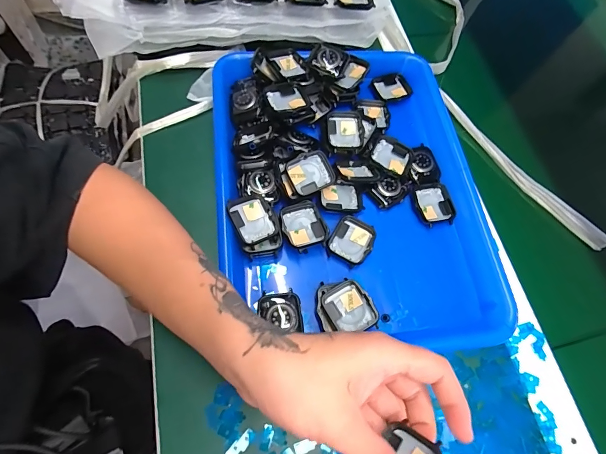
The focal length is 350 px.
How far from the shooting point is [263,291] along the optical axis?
0.307m

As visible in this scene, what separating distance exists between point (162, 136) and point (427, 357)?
12.90 inches

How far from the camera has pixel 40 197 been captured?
0.248 m

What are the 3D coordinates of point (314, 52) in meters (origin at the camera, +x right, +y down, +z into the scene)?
(0.012, -0.190, 0.383)

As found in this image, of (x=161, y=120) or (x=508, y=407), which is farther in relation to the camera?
(x=161, y=120)

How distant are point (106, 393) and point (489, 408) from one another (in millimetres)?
381

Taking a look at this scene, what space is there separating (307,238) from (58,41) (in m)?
1.564

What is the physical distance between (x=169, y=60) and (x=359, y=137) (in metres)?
0.223

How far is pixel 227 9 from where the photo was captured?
0.389 metres

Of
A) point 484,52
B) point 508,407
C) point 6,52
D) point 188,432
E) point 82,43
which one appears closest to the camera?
point 188,432

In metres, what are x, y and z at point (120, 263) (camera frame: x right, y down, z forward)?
(-0.132, 0.026, 0.255)

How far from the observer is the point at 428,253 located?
340mm

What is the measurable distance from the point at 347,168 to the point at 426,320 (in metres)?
0.167

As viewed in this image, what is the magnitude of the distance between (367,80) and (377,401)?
0.339 metres

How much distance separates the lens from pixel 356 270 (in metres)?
0.331

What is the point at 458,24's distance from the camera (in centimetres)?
48.4

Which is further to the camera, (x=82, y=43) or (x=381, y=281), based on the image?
(x=82, y=43)

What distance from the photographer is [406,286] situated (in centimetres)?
32.7

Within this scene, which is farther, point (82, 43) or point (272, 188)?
point (82, 43)

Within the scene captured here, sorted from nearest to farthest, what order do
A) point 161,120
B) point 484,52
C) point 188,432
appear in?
point 188,432 < point 161,120 < point 484,52

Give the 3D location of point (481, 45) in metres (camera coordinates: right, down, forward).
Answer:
(1.056, -1.078, 2.080)

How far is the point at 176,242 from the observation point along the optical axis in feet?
0.837

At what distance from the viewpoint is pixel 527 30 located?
1.949 m
